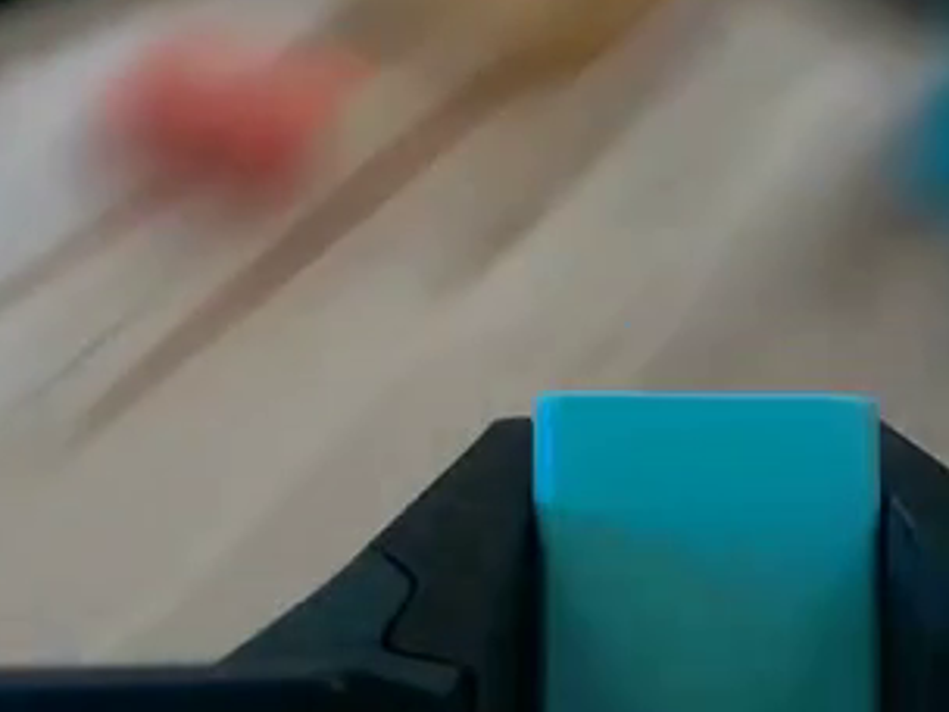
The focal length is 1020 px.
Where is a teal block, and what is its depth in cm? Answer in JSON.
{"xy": [700, 491], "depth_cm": 8.4}
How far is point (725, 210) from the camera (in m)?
0.387
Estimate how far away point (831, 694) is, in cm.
8.2
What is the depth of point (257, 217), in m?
0.311
